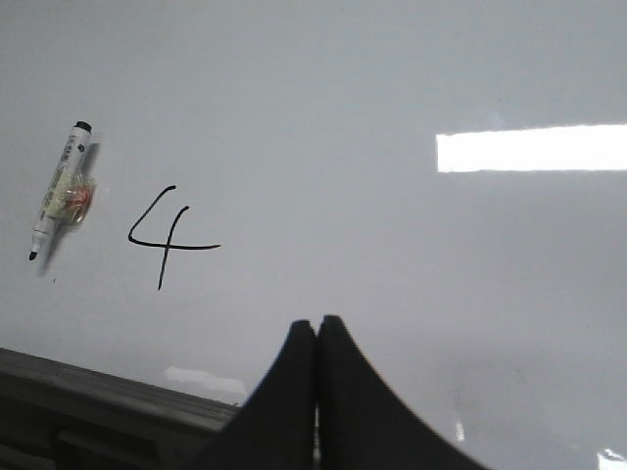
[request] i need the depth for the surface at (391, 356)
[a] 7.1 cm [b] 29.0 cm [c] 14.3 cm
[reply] [b] 29.0 cm
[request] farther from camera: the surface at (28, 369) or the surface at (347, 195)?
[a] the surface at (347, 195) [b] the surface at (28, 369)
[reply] [b] the surface at (28, 369)
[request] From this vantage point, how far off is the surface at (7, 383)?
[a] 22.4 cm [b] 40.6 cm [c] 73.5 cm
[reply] [b] 40.6 cm
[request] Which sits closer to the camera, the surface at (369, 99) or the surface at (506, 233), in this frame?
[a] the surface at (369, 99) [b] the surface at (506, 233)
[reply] [b] the surface at (506, 233)
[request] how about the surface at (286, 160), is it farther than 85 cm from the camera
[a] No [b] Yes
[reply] [a] No
